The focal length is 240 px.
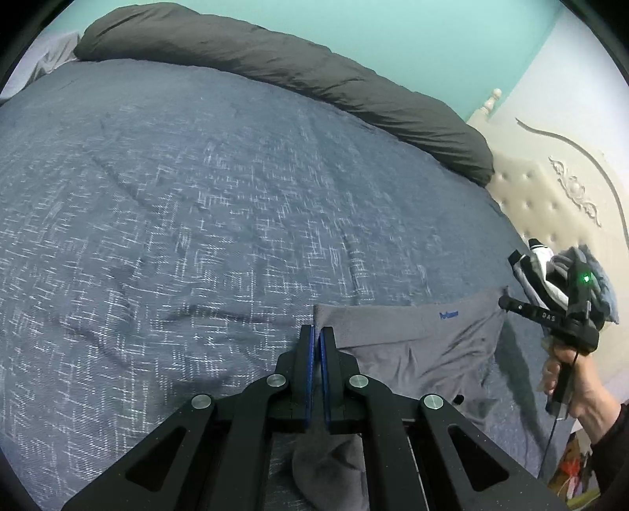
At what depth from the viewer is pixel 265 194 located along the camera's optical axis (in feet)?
0.80

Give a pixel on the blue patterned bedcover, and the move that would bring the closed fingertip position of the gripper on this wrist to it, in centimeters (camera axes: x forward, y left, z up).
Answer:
(196, 204), offset (6.0, 10.5, 9.1)

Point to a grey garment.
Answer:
(416, 338)

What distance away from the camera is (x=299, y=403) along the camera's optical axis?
6.8cm

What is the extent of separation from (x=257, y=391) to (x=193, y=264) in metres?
0.12

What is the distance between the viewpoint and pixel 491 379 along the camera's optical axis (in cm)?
23.3

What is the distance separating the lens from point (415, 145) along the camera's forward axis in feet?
2.52

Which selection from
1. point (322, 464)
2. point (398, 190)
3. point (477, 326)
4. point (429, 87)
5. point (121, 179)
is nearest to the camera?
point (322, 464)

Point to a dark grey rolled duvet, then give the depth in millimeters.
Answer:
(274,66), 510 millimeters

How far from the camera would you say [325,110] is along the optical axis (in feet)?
1.94

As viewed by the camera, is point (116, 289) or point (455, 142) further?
point (455, 142)

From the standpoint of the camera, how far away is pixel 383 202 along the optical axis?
14.34 inches

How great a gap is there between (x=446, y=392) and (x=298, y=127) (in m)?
0.48

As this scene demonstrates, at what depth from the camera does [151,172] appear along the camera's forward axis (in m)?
0.18

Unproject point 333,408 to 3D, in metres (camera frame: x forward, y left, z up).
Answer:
(0.065, -0.005, -0.043)

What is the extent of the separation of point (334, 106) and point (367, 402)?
79.4 cm

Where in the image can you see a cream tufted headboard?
(550, 204)

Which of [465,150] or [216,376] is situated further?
[465,150]

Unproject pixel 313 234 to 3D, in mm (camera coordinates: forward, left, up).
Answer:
(240, 3, 34)

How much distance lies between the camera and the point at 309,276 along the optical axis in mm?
207

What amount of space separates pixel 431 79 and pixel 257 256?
4.188 feet
